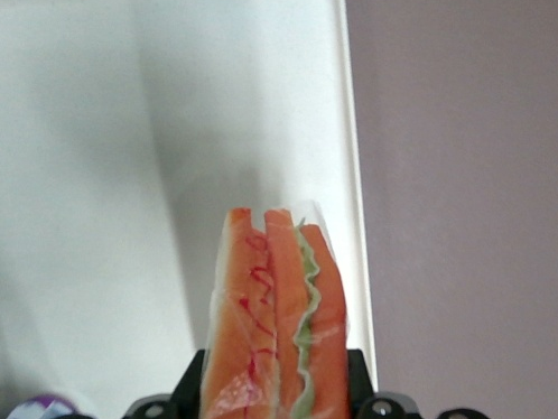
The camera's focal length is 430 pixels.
Input: What's the as-the-crow-flies distance from the surface at (150, 189) to the sandwich at (273, 320) (cm)? Tell me briefly.
Output: About 17.8 centimetres, straight-line.
Input: the depth at the surface at (150, 189) (cm)? Tell me briefly.
Output: Maybe 28.9 centimetres.
Input: Depth estimate for the surface at (551, 213), please. Report lengths in cm. Tell me briefly.
Output: Maybe 28.9 centimetres.
